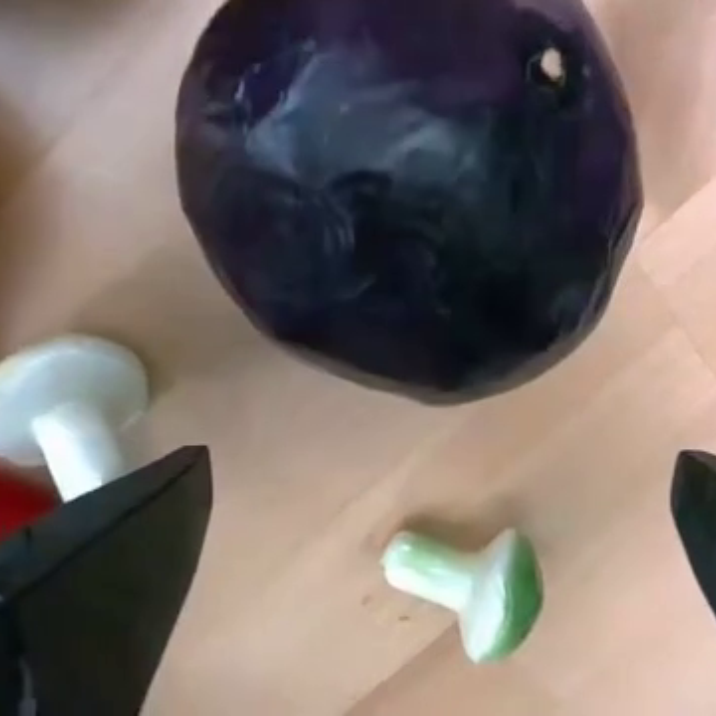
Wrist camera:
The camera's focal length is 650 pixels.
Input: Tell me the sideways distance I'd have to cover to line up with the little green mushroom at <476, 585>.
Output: About 0.7 inches to the right.
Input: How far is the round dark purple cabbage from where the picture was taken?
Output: I'd estimate 2.9 inches.
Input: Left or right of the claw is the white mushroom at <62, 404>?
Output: Left, as far as I can tell.
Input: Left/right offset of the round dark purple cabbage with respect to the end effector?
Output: Should be 0.2 inches to the left.
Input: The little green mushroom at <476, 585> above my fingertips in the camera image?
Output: No.
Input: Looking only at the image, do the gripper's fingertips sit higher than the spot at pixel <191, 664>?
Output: Yes.
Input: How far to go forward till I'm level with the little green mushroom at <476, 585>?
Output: 1.1 inches forward.
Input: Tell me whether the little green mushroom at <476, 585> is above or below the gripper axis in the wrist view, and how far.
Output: Move 1.8 inches down.
